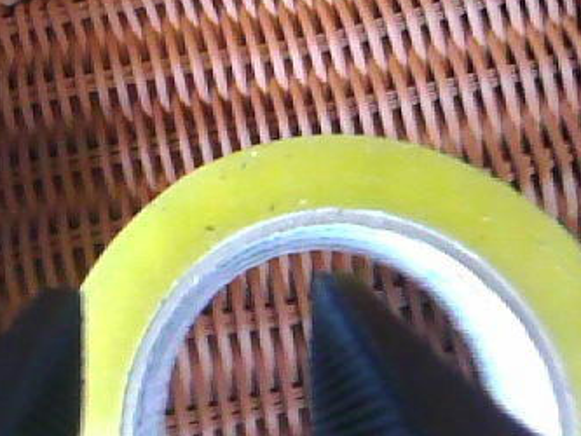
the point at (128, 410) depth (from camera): 0.169 meters
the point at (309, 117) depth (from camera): 0.228 meters
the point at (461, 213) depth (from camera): 0.177 meters
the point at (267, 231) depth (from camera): 0.176 meters
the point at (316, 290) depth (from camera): 0.114 meters
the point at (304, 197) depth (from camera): 0.177 meters
